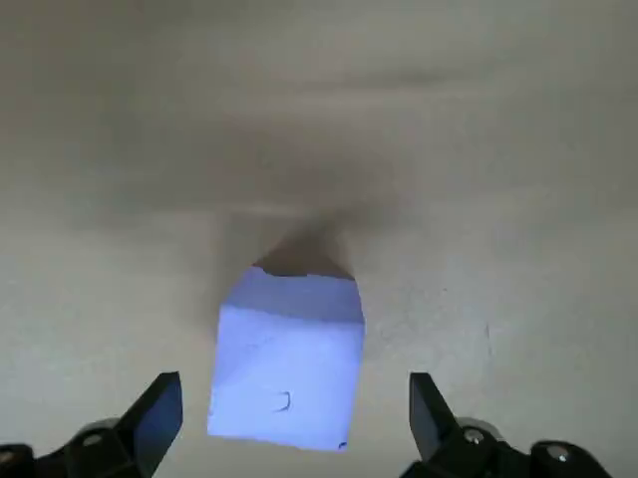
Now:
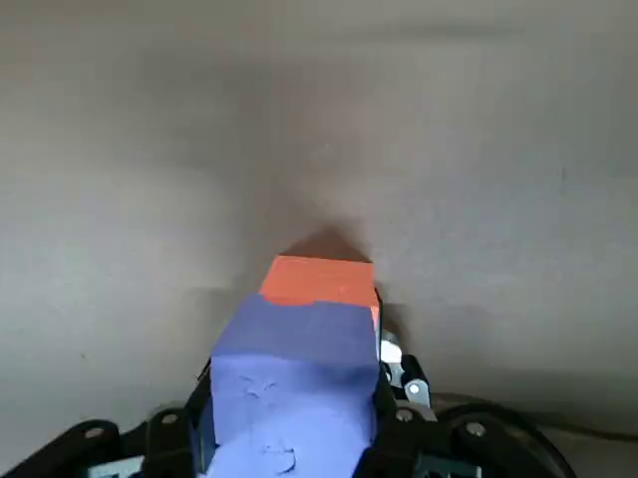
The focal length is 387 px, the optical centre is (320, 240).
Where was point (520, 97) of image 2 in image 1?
[435, 266]
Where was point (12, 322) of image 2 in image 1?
out of view
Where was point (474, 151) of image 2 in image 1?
[397, 317]
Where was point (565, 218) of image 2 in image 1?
[495, 373]
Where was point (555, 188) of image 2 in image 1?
[481, 346]
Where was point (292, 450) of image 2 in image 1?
moved
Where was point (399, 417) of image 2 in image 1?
on the gripper
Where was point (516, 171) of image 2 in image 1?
[441, 333]
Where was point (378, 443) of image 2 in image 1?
on the gripper
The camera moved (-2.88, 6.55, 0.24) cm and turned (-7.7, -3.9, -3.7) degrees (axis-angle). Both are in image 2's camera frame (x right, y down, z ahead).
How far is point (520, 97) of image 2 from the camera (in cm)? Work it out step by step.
Same point in image 1: (435, 266)
Lens distortion: small
With the camera's turn undone = (435, 266) rotated by (7.7, 3.9, 3.7) degrees = (464, 222)
Shift in y = 222 - 97 = 125 px
Pixels from centre = 222 - 240 = -18 px
Depth = (focal length * move down - pixels from centre * move ahead) / shift = (387 * 6.55 - (-18) * 0.24) / 125 = (2534.85 - (-4.32)) / 125 = 2539.17 / 125 = 20.3 cm
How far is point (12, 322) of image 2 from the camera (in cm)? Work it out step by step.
Same point in image 1: out of view, so can't triangulate
Depth by eye: about 27.4 cm
